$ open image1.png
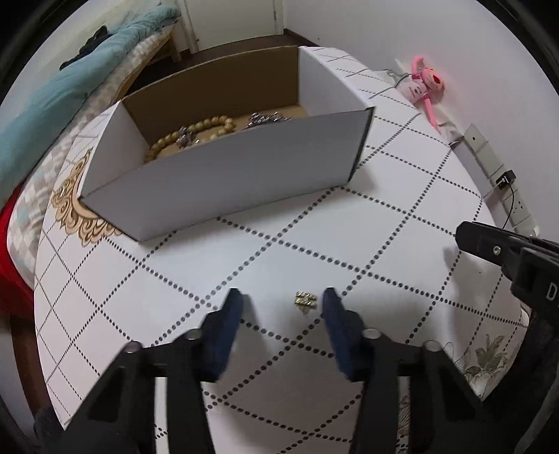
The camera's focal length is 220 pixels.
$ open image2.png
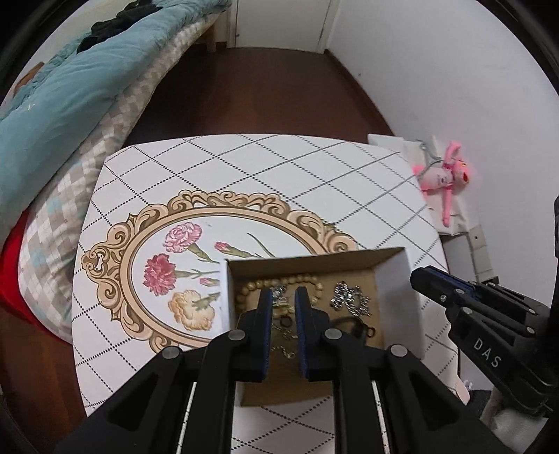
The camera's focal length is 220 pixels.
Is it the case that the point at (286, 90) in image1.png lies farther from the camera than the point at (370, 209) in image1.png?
Yep

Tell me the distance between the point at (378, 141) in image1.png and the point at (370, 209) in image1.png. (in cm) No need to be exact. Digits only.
8

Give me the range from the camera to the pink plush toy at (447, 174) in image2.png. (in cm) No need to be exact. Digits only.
59

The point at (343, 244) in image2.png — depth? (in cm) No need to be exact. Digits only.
26

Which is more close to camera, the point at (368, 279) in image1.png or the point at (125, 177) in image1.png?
point at (125, 177) in image1.png

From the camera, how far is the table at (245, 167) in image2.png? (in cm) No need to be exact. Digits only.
29

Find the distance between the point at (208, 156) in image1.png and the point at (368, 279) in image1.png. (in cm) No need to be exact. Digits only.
12

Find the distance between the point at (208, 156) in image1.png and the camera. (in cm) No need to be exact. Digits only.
10

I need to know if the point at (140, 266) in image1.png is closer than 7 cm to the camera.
Nope

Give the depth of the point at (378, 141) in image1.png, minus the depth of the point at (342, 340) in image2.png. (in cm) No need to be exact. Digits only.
11

